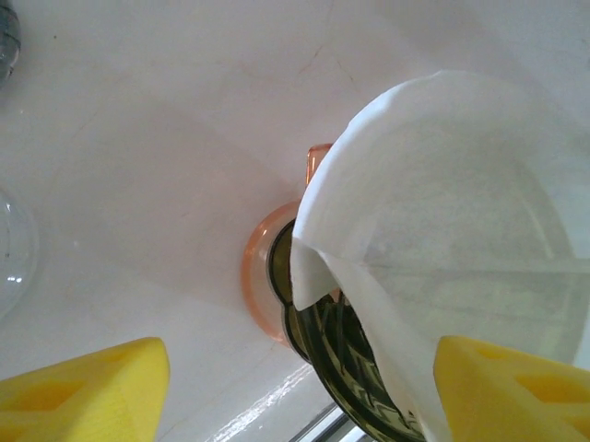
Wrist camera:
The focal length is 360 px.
### How far would I have to move to get from the point at (77, 289) to the point at (171, 52) in a straight line, in inches? No need to be exact. Format: JSON
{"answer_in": 7}

### How far does the camera sit from the point at (260, 414), in inches? No need to be exact. Format: JSON
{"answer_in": 9}

### Let me know the depth of the point at (473, 327). Give it in inches. No need to be exact. Format: JSON
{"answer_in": 5}

### Can you tell how far the point at (523, 242) is from the camera, in inches? No need to be exact. Format: JSON
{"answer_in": 5}

### Compared with the point at (171, 52), is the point at (77, 289) closer to the camera? Format: JSON
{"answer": true}

### I need to know if the point at (461, 27) is closer than 27 inches to the camera. Format: JSON
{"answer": true}

### Estimate the distance from the camera to the point at (452, 319). Give it in inches. No need to be exact. Format: JSON
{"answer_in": 6}

### If you measured straight from the point at (461, 27) to the point at (260, 414) with a ruler, what would you get, in inches? No need to be exact. Format: JSON
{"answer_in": 15}

